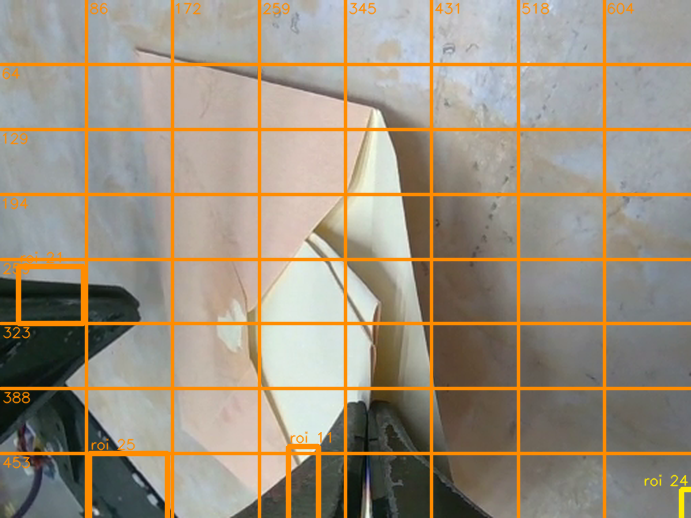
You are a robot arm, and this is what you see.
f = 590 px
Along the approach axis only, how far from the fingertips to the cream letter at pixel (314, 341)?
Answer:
Roughly 2.7 cm
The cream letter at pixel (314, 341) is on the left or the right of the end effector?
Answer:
Left
